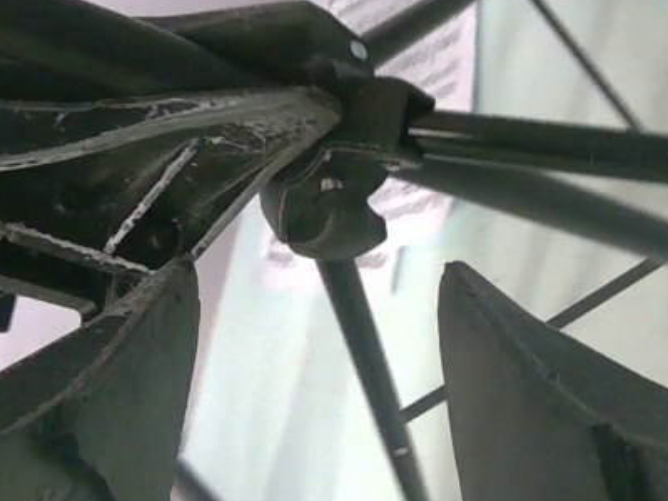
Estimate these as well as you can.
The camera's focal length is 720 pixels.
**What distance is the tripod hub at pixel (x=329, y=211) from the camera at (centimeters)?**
around 19.2cm

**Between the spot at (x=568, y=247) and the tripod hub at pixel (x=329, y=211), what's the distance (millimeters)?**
around 254mm

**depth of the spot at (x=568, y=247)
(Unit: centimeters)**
around 40.8cm

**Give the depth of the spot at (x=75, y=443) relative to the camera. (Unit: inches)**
around 3.0in

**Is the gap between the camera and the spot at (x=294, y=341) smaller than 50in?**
yes

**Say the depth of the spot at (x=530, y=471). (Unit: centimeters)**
around 8.8cm

